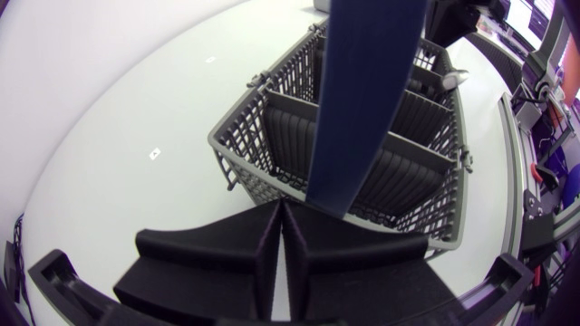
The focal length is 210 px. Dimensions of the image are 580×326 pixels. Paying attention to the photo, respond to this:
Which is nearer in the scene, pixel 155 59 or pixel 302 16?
pixel 155 59

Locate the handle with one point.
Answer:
[367,91]

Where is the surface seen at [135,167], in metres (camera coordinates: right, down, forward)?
(-0.217, 0.029, 0.249)

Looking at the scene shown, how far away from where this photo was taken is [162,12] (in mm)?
436

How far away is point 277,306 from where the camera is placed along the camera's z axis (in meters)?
0.15

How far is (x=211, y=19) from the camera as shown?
54.9 centimetres

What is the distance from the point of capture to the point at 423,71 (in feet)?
0.52

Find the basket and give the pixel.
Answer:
(273, 146)

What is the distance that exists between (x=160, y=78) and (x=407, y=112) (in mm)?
450

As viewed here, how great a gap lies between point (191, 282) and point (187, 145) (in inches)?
10.03

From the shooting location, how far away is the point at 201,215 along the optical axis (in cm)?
20.6

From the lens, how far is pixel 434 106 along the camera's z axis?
0.452 ft

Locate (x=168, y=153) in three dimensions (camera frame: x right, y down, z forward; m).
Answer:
(-0.159, 0.008, 0.257)

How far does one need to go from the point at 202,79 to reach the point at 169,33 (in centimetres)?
34.3

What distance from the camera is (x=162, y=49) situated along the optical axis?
0.47 metres

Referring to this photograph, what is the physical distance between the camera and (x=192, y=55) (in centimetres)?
41.0

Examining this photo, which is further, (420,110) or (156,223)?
(156,223)

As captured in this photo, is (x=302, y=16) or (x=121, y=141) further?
(x=302, y=16)
